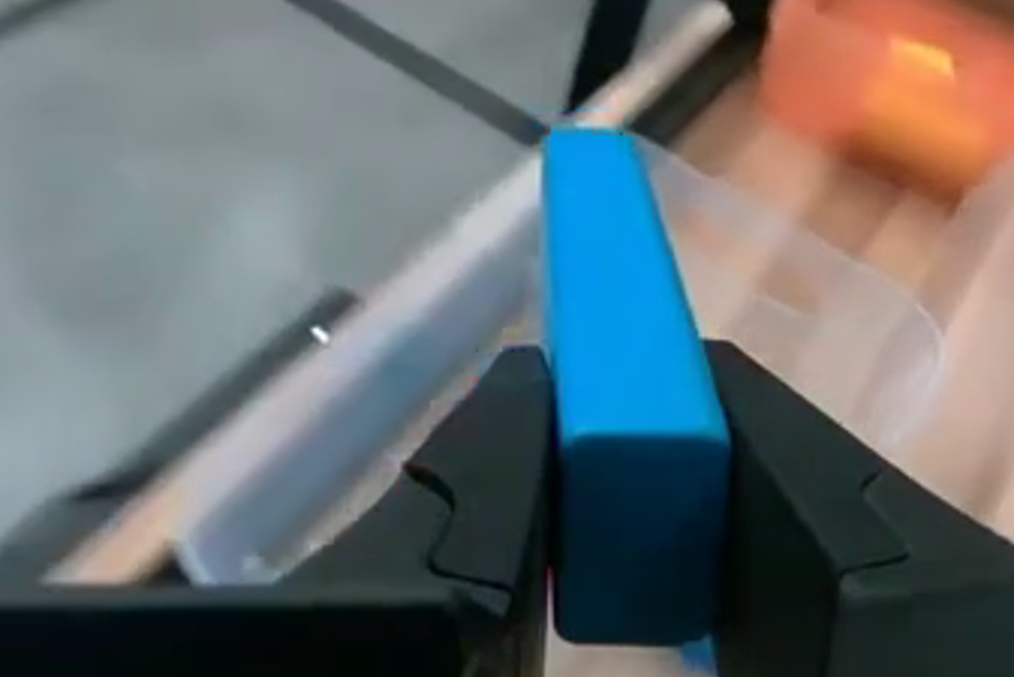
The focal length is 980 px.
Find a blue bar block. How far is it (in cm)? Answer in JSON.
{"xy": [615, 329], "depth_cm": 9.8}
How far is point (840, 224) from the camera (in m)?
0.43
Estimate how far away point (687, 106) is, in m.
0.46
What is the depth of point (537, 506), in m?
0.07
